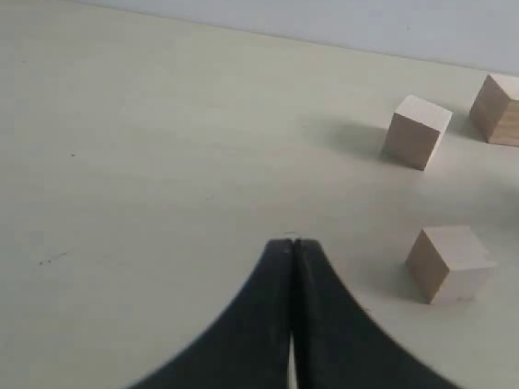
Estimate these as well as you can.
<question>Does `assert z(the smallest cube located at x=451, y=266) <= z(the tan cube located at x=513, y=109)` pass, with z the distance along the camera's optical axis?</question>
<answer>yes</answer>
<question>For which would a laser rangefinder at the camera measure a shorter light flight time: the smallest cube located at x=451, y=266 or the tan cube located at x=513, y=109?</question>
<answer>the smallest cube</answer>
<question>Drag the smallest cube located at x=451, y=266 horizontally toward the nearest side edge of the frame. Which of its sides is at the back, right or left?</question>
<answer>left</answer>
